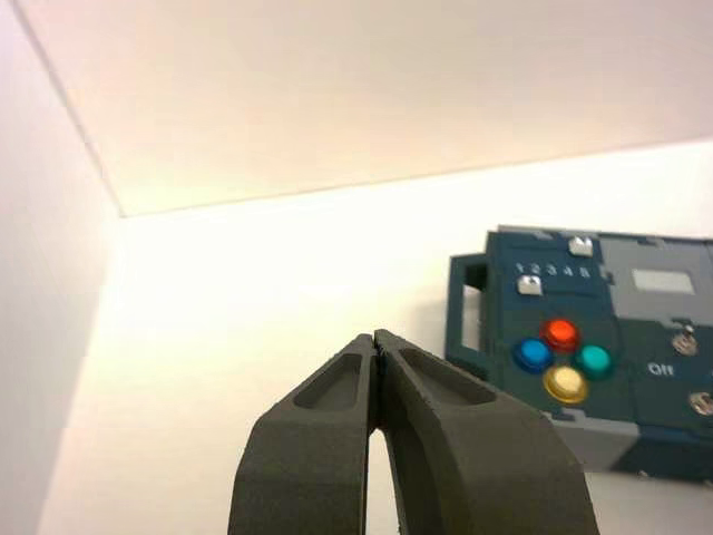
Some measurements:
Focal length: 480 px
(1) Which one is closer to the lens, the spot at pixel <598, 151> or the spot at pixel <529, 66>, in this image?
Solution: the spot at pixel <529, 66>
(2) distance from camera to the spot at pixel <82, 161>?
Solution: 23.4 in
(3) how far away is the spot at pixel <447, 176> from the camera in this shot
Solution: 27.6 in
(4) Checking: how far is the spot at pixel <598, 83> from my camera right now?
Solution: 25.2 in
